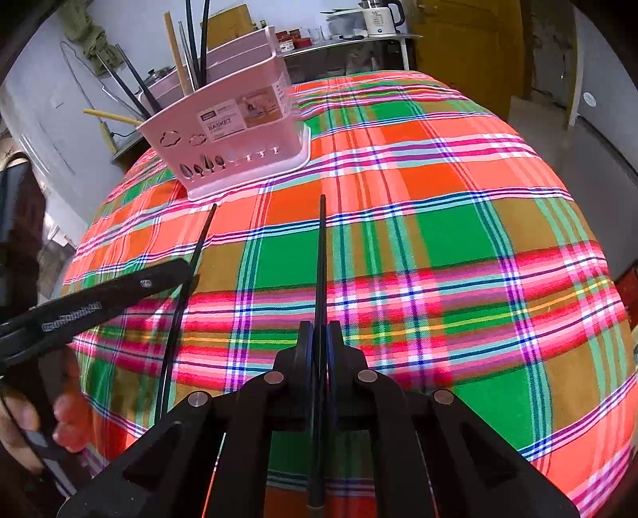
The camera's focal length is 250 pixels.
[request] Is the basket at <227, 135> more distant from the camera than 0.35 metres? (Y/N)
[reply] N
[request] Is the point at <131, 154> more distant from the camera than 2.8 metres? (Y/N)
[reply] N
[request] Is the point at <165, 108> more distant from the camera than 0.3 metres? (Y/N)
[reply] N
[request] Is the point at <186, 392> more distant from the camera than 0.3 metres? (Y/N)
[reply] N
